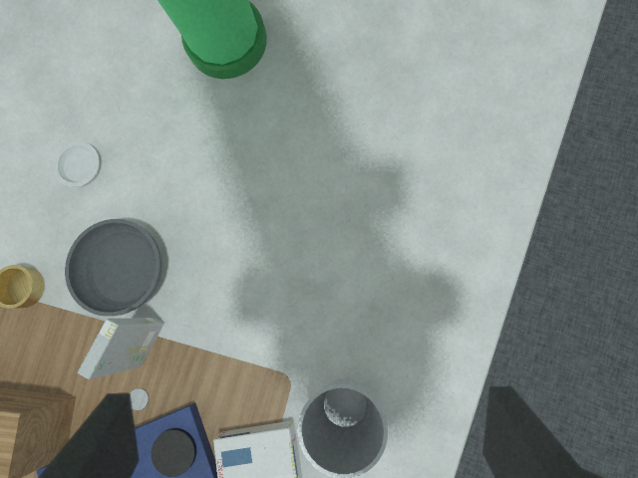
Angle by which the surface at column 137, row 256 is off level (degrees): 0
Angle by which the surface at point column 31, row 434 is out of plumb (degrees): 0
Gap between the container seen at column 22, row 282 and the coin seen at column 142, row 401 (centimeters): 13.9
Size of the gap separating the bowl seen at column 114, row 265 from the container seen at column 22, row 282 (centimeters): 4.2
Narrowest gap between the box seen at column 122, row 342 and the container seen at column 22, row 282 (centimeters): 11.9
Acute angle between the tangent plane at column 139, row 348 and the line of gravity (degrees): 0
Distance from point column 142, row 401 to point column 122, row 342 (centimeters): 9.3
